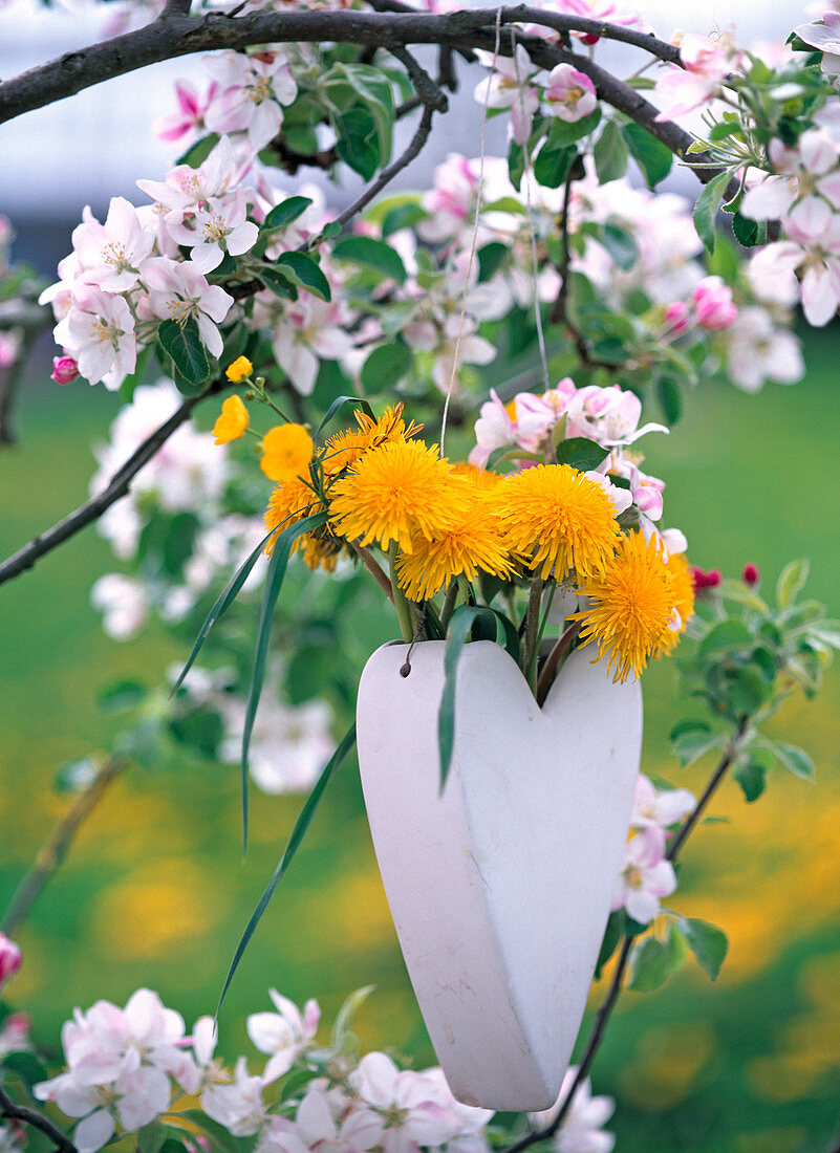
[request] I'm checking: the white heart-shaped vase located at 498,852 further than 100 cm from the camera?
[reply] no
[request] Depth reading at the blossom cluster located at 650,850? A rough figure will do. Use a full sentence.
[reply] The camera sees the blossom cluster located at 650,850 at a depth of 67 cm.
[request] How far apart are the green grass blade located at 263,642 and the white heart-shaped vase located at 498,852 in real space, point to point? A rough figure will do. Use a full sentence.
[reply] The green grass blade located at 263,642 and the white heart-shaped vase located at 498,852 sit about 11 cm from each other.
[request] Which sits closer to the camera, the green grass blade located at 263,642 or the hanging string located at 475,226, in this frame? Use a full sentence.
[reply] From the camera's viewpoint, the closer of the green grass blade located at 263,642 and the hanging string located at 475,226 is the green grass blade.
[request] Depth estimate for the surface at 710,664, please. A rough figure will do. Use a full sentence.
[reply] Seen from the camera, the surface at 710,664 lies at a depth of 72 cm.
[request] How far does the surface at 304,680 lie from the point of view of this shot? A rough figure will do. Use a full sentence.
[reply] The surface at 304,680 lies at roughly 97 cm from the camera.
[request] Judging by depth only, is the surface at 142,5 nearer to the viewer than the surface at 107,357?
[reply] no
